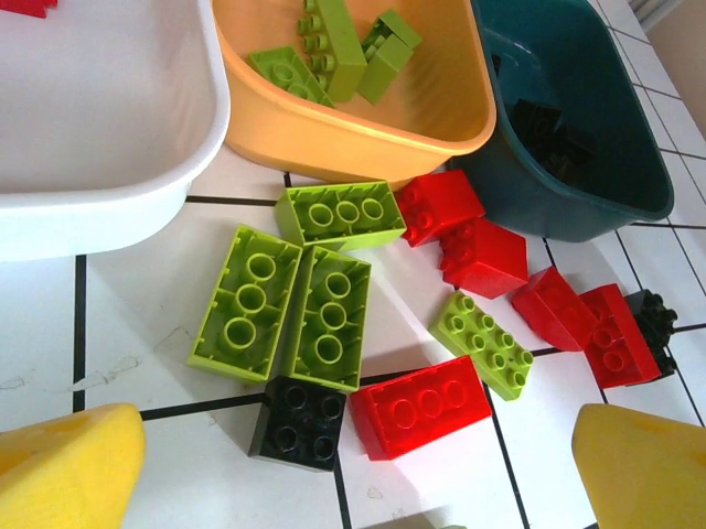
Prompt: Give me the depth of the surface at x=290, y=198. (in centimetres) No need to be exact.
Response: 21 centimetres

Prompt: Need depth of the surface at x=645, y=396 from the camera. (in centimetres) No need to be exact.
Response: 31 centimetres

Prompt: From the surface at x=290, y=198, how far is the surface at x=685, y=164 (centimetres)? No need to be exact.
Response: 52 centimetres

